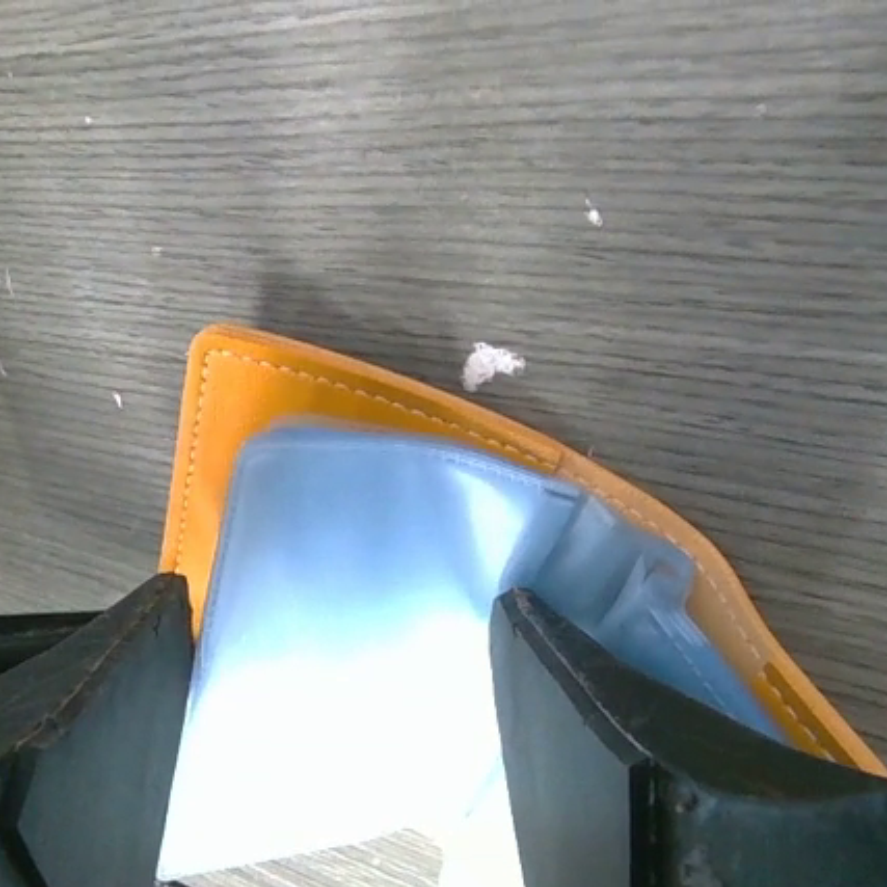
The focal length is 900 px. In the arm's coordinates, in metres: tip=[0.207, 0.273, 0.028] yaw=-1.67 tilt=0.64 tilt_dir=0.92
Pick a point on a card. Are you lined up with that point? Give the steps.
Card: pixel (345, 561)
Going straight down, the gripper lands at: (340, 602)
Error right in the image ≈ 0.006 m
Error up in the image ≈ 0.016 m
Image right, in the arm's axes = (cos(yaw), sin(yaw)) = (cos(-1.67), sin(-1.67)) = (-0.099, -0.995)
Image up, in the arm's axes = (-sin(yaw), cos(yaw)) = (0.995, -0.099)
Move = error right × image right + error up × image up = 0.006 × (-0.099, -0.995) + 0.016 × (0.995, -0.099) = (0.015, -0.008) m
New position = tip + move = (0.207, 0.273) + (0.015, -0.008) = (0.222, 0.265) m
Distance to move = √(0.015² + (-0.008)²) = 0.017 m
Lined up (within 0.02 m)? 0.017 < 0.02, so yes
